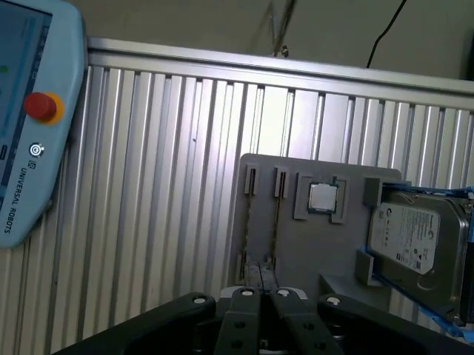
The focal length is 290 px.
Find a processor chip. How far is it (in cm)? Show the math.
Location: (324, 197)
Edge pixels: (308, 196), (336, 199)
Size in the image = √((336 − 308)² + (199 − 196)²) = 28 px
Actual size ≈ 3.4 cm
Distance = focal length × actual size ÷ size in the image = 290 × 3.4 ÷ 28 = 35.2 cm
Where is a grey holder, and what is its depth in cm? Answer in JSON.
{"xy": [296, 252], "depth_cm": 37.2}
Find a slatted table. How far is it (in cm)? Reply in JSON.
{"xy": [164, 186], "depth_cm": 37.5}
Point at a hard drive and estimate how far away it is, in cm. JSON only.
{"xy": [415, 237], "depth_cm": 27.9}
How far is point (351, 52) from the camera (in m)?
1.11
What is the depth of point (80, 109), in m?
0.37
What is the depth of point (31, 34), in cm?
33.3
